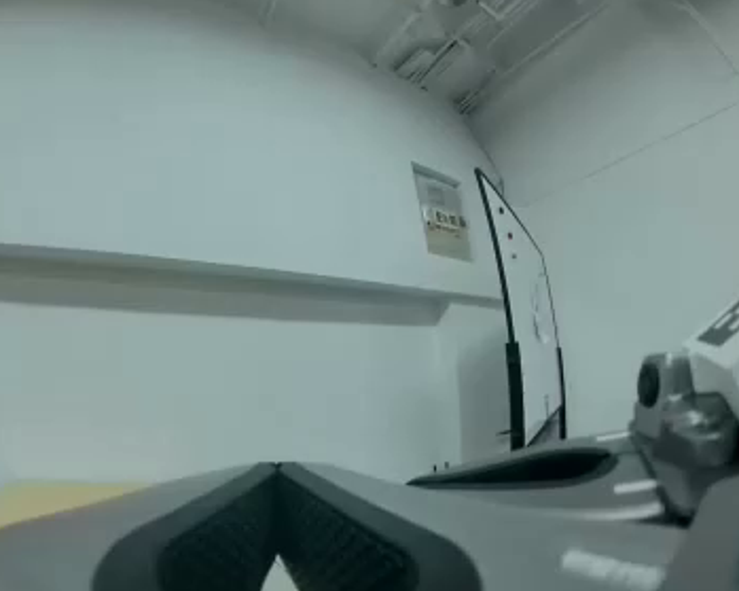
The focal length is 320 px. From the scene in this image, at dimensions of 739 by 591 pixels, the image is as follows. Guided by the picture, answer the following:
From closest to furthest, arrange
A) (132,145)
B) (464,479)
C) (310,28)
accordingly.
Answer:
(464,479)
(132,145)
(310,28)

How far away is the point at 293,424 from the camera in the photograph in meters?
1.14

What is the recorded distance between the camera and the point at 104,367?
2.490 feet

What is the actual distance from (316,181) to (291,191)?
149 millimetres

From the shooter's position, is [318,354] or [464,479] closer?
[464,479]

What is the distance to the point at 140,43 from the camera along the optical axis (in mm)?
921

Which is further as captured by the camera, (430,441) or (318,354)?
(430,441)

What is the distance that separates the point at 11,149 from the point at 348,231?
1.31m

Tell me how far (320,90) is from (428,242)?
3.173 feet

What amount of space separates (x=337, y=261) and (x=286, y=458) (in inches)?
30.78

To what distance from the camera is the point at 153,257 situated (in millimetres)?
811

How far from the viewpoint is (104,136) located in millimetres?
768

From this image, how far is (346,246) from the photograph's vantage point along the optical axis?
4.287 ft

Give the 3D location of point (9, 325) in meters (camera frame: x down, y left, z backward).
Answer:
(0.098, 1.081, -0.575)

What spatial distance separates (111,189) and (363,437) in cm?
136.5

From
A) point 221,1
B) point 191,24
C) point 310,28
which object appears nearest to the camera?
point 191,24

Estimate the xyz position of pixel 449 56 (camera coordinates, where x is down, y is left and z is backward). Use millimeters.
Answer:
(-1590, -639, -1961)

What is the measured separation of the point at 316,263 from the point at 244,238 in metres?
0.29

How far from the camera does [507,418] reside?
1.87 m

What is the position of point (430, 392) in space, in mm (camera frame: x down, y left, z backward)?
(489, -323, -1653)

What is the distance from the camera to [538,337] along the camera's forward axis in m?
1.18

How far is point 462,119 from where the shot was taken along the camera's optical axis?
2422 mm
